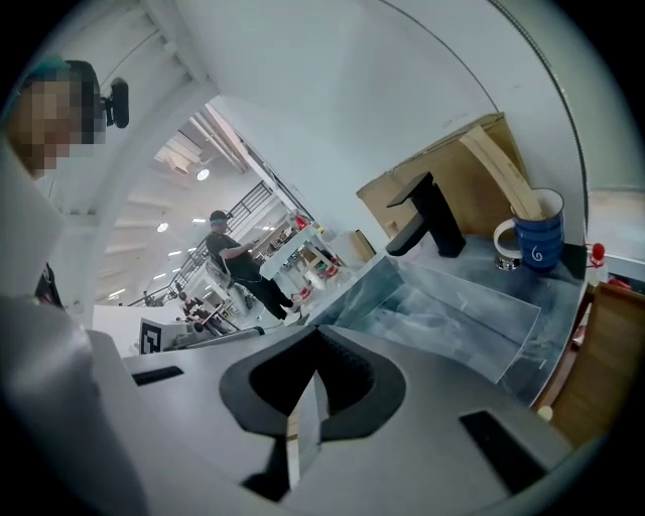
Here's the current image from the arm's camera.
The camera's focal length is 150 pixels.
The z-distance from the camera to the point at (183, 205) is 4.42 metres.
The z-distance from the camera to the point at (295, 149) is 0.90 metres.
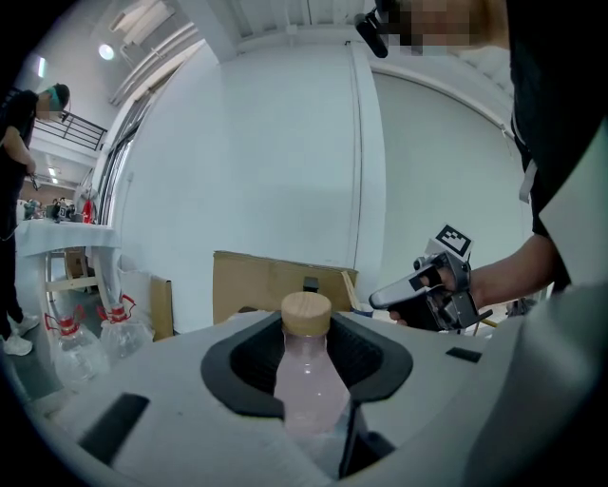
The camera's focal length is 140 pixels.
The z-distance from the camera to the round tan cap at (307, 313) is 0.08 metres.
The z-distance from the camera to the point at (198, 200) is 0.64 metres.
